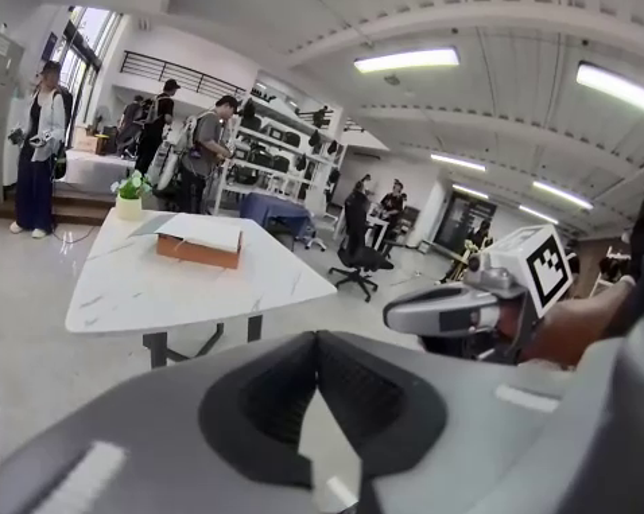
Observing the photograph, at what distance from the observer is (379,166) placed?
527.1cm

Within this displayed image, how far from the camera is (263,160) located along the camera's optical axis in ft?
8.705

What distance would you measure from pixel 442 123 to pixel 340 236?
308.5 centimetres

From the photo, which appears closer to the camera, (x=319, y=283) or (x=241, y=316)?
(x=241, y=316)

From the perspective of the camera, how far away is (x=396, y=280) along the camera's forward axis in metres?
3.251

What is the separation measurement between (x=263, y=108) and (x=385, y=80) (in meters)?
1.603

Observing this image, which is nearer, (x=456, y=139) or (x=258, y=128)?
(x=258, y=128)

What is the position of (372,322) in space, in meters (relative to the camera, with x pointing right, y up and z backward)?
(0.499, -0.650, -1.970)

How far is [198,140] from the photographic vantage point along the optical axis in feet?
4.832

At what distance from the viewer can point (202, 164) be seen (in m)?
1.643

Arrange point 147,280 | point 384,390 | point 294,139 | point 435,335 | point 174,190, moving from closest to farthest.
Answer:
1. point 384,390
2. point 435,335
3. point 147,280
4. point 174,190
5. point 294,139

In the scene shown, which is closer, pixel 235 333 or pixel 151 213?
pixel 151 213

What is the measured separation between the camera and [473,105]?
2.100 meters

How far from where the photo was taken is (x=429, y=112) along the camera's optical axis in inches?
108.54

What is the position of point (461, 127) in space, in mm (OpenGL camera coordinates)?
(2509, 2213, -2785)

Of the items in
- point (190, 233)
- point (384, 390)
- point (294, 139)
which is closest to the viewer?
point (384, 390)

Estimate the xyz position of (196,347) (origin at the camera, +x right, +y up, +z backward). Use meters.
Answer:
(-0.700, -0.533, -0.996)

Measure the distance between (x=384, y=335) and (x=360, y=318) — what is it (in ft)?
0.926

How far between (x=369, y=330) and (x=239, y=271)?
61.21 inches

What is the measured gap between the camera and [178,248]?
19.72 inches

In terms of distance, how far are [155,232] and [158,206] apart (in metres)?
2.674

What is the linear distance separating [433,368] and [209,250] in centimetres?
59.7

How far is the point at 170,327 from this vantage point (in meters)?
0.322
